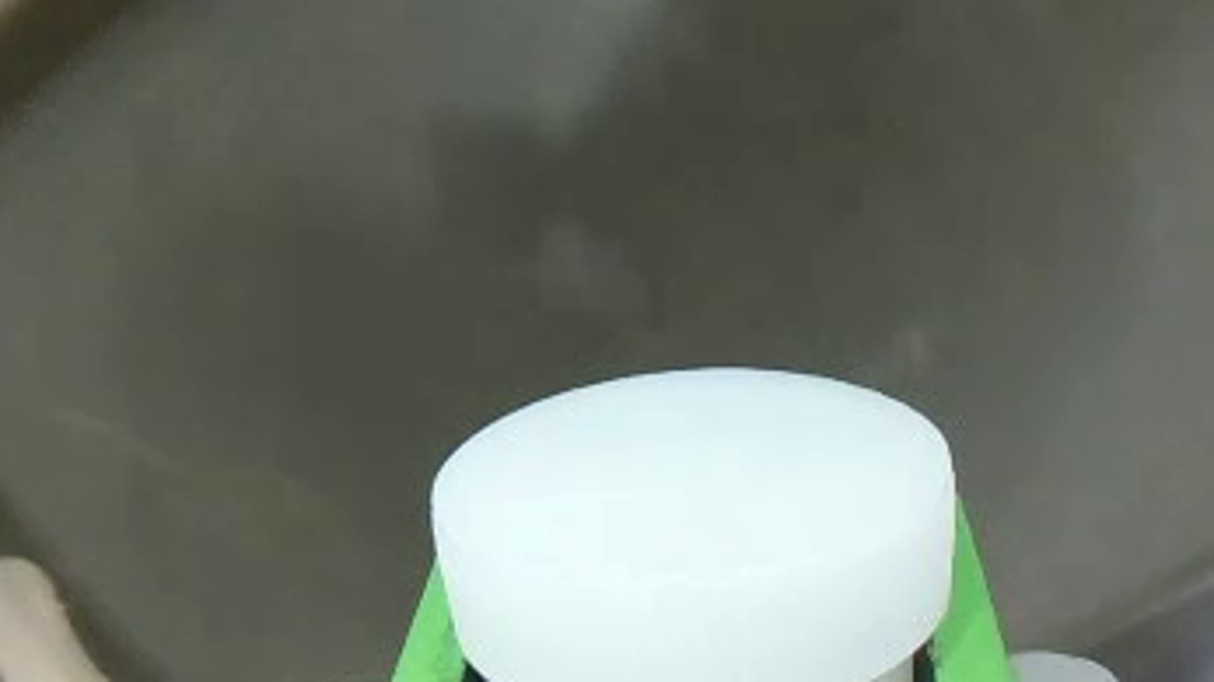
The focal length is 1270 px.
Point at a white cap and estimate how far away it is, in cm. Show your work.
Position in the image: (690, 547)
Edges: (439, 547), (949, 547)
Apparent size = 949 − 439 = 510 px
Actual size ≈ 4.8 cm
Depth = focal length × actual size / apparent size = 1270 × 4.8 / 510 = 12.0 cm
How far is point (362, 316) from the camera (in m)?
0.285
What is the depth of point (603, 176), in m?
0.271
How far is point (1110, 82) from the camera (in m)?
0.256
